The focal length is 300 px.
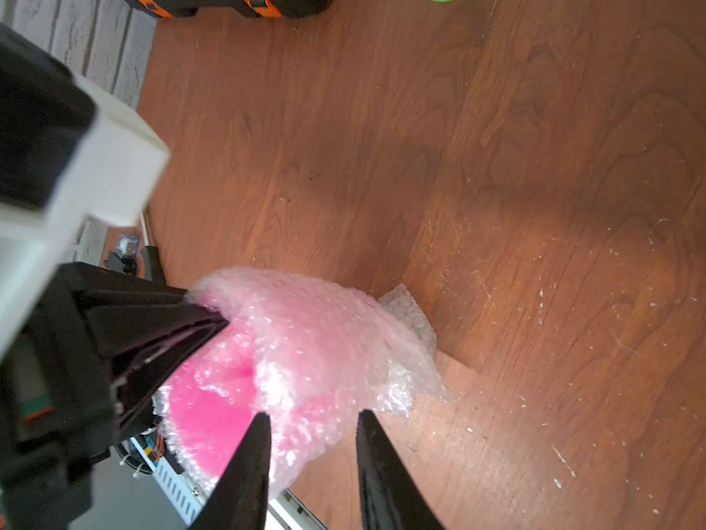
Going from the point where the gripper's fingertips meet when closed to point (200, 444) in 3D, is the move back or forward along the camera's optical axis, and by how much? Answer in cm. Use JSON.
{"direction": "forward", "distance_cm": 5.3}

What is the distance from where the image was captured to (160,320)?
4.99 inches

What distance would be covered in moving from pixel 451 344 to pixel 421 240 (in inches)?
3.24

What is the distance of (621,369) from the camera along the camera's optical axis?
213 millimetres

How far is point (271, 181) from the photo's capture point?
325mm

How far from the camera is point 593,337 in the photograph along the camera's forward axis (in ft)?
0.717

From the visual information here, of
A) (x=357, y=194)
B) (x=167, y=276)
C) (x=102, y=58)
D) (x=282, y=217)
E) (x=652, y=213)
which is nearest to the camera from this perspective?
(x=652, y=213)

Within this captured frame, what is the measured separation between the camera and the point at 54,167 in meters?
0.062

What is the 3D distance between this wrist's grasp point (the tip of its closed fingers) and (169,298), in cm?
10.4

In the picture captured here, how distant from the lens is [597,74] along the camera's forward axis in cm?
22.1

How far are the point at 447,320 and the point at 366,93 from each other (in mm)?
207

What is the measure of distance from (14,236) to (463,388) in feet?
0.879

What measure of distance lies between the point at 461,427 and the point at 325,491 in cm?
15.0

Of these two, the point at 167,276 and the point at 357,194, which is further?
the point at 167,276

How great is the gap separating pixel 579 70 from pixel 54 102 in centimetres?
29.2

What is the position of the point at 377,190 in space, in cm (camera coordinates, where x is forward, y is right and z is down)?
(27.8, 2.0, -6.5)

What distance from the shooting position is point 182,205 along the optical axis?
383 millimetres

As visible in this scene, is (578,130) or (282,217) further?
(282,217)

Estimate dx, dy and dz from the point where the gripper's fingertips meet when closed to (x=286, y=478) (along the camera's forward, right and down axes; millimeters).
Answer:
(36, -19, 40)

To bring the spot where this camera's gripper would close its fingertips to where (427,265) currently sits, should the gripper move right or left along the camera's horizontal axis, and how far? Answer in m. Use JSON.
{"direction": "right", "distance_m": 0.072}

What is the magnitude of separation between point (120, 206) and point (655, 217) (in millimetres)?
285

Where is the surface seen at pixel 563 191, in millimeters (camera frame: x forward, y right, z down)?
(226, 145, -48)

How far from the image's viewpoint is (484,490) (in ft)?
0.791

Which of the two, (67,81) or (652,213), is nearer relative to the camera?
(67,81)

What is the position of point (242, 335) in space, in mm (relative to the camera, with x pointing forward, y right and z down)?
(149, -58, 34)

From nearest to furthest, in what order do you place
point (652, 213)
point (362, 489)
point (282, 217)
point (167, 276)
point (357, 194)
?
point (362, 489), point (652, 213), point (357, 194), point (282, 217), point (167, 276)

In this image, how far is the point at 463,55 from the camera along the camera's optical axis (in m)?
0.253
